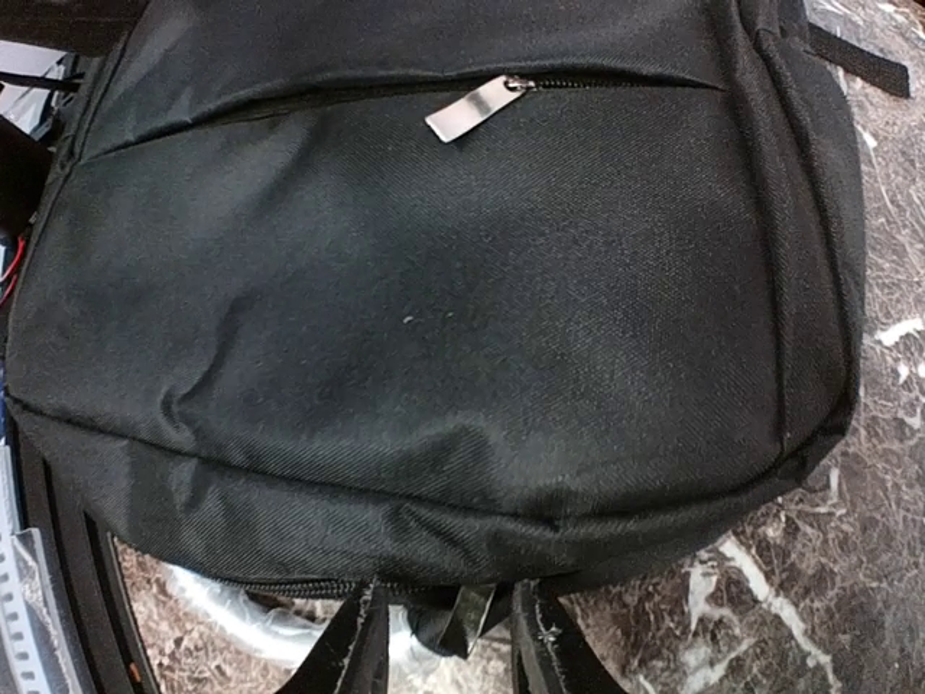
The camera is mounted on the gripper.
How far should I advance the hand so its fingertips are level with the black strap seen at <836, 46>?
Approximately 13.9 cm

How far should I advance the hand so its fingertips are level with the bag seen at <333, 350>?
Approximately 3.6 cm

alignment move for the black strap seen at <836, 46>?
Right 18.2 cm / up 14.9 cm

The bag seen at <333, 350>, left or right of the fingertips, and how much?
Left 2.7 cm

